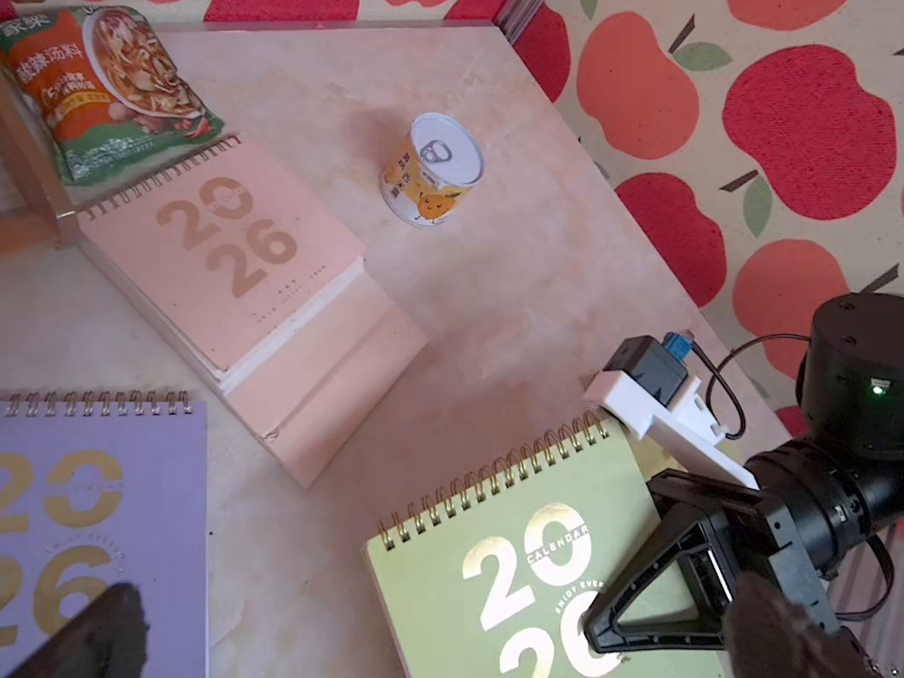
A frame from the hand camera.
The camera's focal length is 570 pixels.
**Which half of the photo should I crop off to keep the lilac calendar, right or left?
[a] left [b] right**
[b]

**For the quickest grab of the lilac calendar, should the gripper parked at the right or left edge of the picture be used?
[a] right [b] left**
[b]

